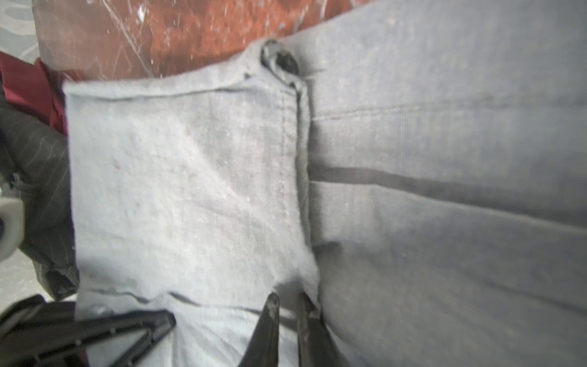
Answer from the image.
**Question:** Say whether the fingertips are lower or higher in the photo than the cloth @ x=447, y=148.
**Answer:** The fingertips are lower in the photo.

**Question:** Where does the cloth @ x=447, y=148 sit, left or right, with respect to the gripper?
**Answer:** Right, judging by the image.

